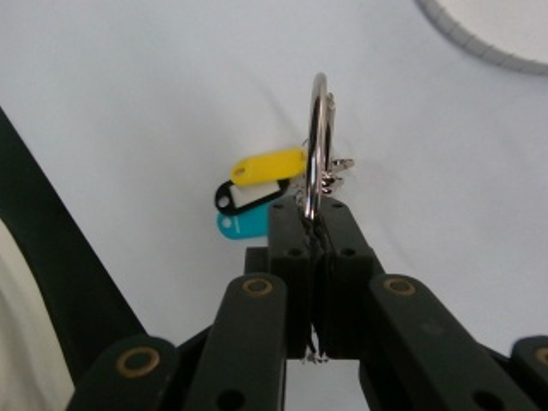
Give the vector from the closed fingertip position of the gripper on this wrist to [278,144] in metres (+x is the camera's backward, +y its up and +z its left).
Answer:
(-0.107, 0.042, 0.006)

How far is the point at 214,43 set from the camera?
8.70 inches

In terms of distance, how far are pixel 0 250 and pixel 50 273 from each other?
52 mm

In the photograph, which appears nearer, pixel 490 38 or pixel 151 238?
pixel 490 38

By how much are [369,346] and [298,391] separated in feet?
0.58

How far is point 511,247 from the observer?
0.20 m

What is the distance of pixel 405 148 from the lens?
206 millimetres

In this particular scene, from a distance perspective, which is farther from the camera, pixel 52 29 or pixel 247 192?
pixel 52 29

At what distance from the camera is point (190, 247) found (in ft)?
0.78

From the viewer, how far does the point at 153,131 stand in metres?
0.23

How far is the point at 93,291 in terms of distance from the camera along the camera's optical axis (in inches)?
12.60

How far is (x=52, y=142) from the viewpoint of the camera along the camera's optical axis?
0.25 m

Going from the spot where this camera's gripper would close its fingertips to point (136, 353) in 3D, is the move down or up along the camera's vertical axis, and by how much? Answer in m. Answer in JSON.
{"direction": "down", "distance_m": 0.016}

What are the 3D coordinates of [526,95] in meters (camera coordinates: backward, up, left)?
(-0.192, 0.058, -0.131)

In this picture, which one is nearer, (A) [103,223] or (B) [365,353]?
(B) [365,353]

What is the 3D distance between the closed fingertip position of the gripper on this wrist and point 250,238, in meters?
0.12

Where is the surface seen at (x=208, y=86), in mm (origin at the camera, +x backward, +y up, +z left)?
(-225, 72, 40)

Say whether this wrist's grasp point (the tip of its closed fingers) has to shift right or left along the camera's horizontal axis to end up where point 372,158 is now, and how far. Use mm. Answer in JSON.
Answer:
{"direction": "right", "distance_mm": 47}

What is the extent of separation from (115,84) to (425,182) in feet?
0.65

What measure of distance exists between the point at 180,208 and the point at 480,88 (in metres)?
0.18

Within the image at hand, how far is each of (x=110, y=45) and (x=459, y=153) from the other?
0.22m

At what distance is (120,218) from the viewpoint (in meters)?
0.24

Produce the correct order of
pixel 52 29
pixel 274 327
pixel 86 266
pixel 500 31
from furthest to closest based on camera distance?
pixel 86 266 → pixel 52 29 → pixel 500 31 → pixel 274 327

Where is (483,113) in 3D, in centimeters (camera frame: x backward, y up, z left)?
(-19.7, 4.9, -11.2)

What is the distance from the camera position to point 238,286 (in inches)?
2.92

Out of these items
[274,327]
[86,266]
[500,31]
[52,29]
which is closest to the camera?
[274,327]

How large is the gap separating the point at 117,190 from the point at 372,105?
0.551 feet
